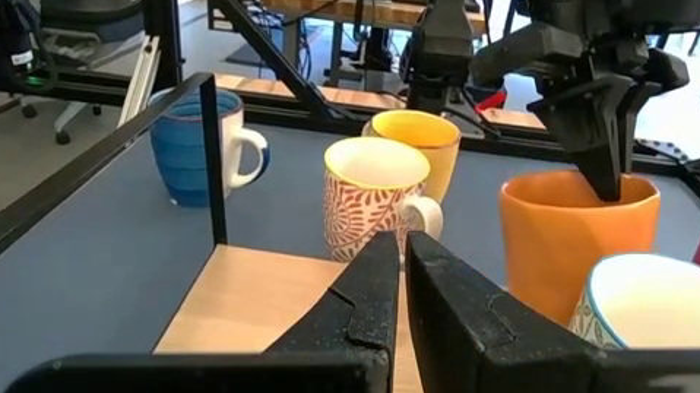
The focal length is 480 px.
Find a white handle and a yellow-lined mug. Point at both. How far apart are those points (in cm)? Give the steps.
White handle: pixel (415, 205), depth ≈ 34.5 cm
Yellow-lined mug: pixel (415, 127), depth ≈ 46.1 cm
Difference across the image ≈ 6.8 cm
Depth difference = 46.1 - 34.5 = 11.6 cm
Straight-line distance = √(difference across the image² + depth difference²) = √(6.8² + 11.6²) = 13.4 cm
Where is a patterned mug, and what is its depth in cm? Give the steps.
Position in the image: (376, 168)
Edges: (325, 199), (431, 199)
Apparent size = 431 - 325 = 106 px
True size ≈ 8.1 cm
Depth = focal length · true size / apparent size = 480 · 8.1 / 106 = 36.7 cm
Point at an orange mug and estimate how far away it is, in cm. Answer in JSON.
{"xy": [564, 228], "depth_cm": 26.8}
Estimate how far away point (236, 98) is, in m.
0.455
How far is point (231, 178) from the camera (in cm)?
46.1
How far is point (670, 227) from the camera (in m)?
0.518
